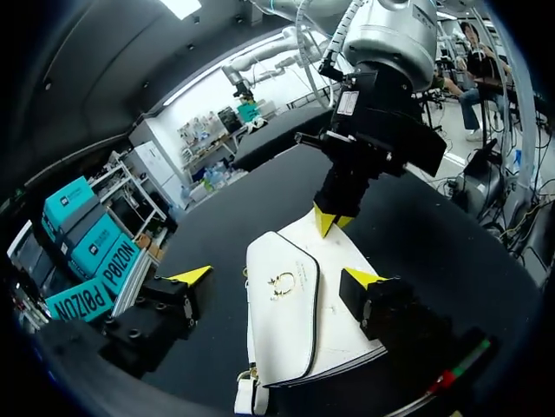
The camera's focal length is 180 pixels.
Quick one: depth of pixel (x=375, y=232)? 8.6 inches
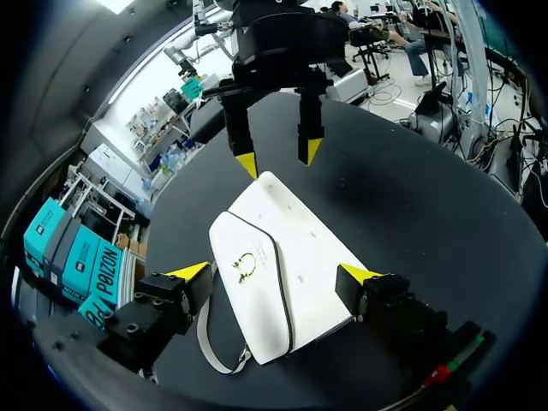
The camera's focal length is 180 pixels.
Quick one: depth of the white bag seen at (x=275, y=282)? 6.0 inches
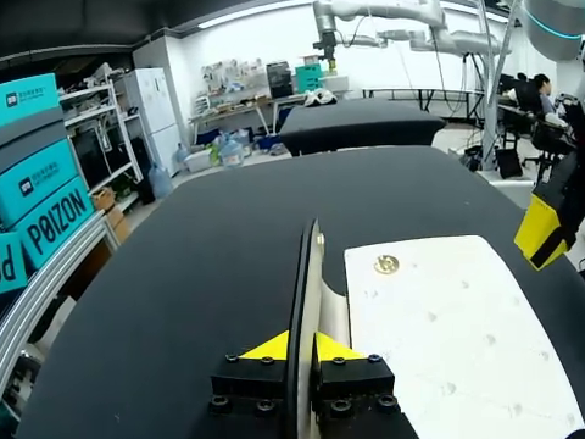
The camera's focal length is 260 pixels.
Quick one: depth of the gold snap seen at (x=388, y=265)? 9.6 inches
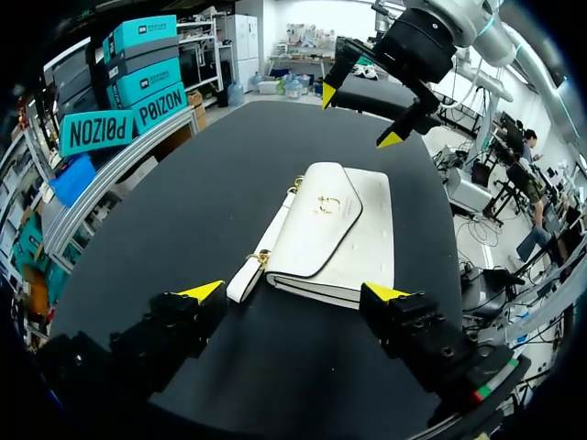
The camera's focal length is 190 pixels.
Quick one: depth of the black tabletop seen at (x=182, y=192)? 13.1 inches
